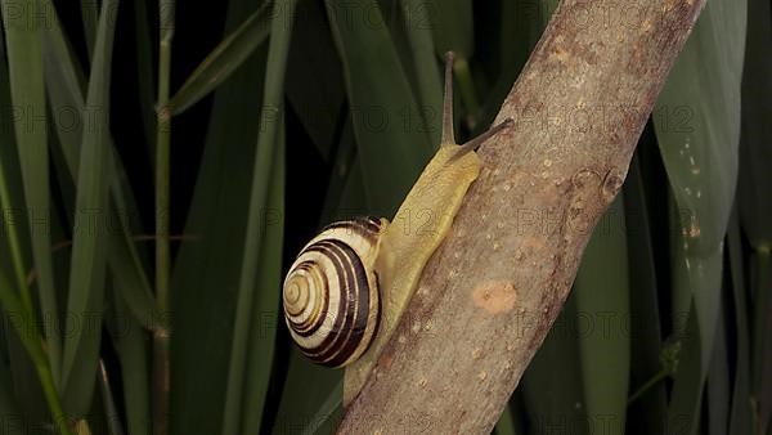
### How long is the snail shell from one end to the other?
2.0 centimeters.

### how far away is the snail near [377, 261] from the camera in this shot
20.3 centimeters.

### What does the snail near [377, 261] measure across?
1.5 centimeters.

